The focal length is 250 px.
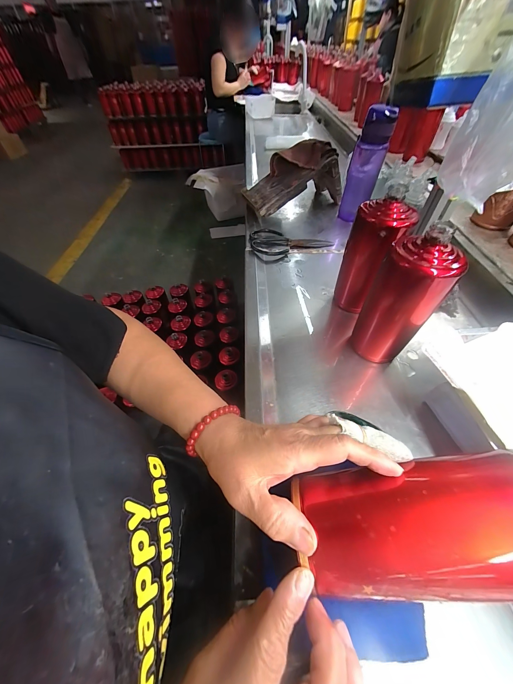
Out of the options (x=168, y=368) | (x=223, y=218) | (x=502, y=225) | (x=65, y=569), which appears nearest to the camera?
(x=65, y=569)

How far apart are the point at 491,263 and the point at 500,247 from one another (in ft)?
0.32

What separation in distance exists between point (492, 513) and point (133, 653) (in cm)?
22.8

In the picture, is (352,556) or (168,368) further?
(168,368)

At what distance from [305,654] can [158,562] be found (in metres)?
0.10

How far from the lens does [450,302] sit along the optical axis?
474mm

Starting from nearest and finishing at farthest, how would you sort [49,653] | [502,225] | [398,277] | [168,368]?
[49,653], [168,368], [398,277], [502,225]

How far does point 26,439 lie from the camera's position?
141mm

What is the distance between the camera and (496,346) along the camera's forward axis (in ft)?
1.11

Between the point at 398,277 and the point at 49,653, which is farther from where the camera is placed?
the point at 398,277

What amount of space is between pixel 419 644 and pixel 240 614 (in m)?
0.14

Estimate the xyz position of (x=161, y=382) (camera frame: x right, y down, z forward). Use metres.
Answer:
(-0.098, 0.042, 0.258)

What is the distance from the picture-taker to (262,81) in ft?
6.62

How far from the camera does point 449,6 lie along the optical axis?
0.973 feet

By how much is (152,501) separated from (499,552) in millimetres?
233

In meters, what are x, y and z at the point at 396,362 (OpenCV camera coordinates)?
(0.221, 0.032, 0.396)

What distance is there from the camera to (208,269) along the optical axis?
1732 mm

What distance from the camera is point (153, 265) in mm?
1741

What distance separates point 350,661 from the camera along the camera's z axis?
5.76 inches

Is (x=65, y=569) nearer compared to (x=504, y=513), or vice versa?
(x=65, y=569)

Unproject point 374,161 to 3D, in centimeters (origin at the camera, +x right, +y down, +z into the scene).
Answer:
(28.6, -43.6, 60.7)

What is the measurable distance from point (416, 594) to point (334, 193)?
2.765ft

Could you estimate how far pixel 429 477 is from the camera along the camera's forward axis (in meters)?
0.19
